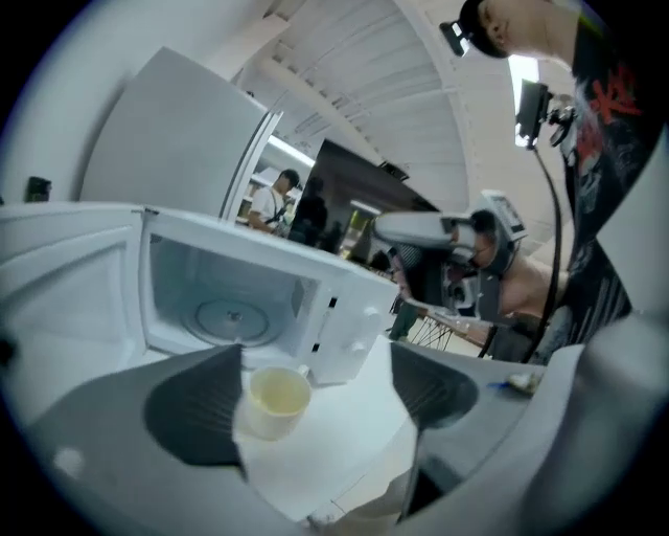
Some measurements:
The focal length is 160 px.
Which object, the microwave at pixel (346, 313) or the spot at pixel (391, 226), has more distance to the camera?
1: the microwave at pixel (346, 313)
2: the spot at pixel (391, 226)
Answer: 1: the microwave at pixel (346, 313)
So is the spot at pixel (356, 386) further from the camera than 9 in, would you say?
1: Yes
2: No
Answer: 1: Yes
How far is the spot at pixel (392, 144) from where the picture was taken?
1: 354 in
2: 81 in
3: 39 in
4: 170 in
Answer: 2: 81 in
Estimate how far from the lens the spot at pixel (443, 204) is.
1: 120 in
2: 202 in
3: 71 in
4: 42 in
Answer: 1: 120 in
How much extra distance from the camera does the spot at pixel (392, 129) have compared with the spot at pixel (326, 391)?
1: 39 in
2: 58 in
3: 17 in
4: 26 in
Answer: 2: 58 in
